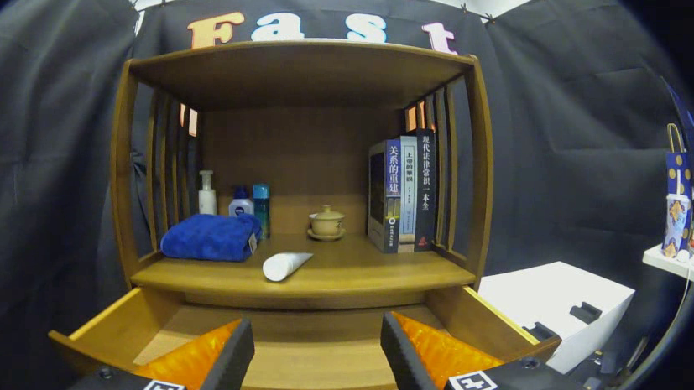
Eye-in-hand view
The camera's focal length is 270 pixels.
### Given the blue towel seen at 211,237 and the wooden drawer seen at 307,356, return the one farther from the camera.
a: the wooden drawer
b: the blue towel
b: the blue towel

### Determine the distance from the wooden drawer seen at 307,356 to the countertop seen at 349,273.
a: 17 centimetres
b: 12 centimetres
a: 17 centimetres

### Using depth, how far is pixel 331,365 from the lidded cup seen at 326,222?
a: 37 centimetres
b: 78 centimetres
a: 37 centimetres

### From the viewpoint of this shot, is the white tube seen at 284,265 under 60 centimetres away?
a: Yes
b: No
a: Yes

